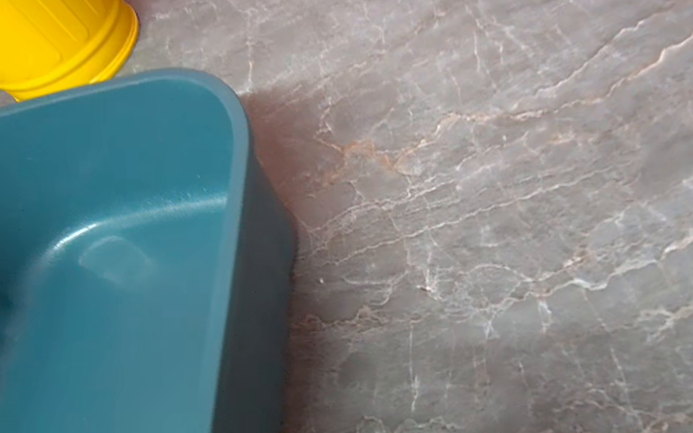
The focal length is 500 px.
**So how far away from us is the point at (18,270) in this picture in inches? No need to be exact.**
~10 inches

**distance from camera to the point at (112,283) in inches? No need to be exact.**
~10 inches

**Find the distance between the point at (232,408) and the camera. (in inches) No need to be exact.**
~6 inches

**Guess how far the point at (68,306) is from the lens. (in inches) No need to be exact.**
~10 inches

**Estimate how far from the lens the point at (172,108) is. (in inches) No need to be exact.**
~9 inches

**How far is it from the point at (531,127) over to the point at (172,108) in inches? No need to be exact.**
~6 inches

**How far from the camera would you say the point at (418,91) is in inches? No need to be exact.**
~10 inches

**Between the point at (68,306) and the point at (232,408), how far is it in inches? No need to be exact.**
~6 inches

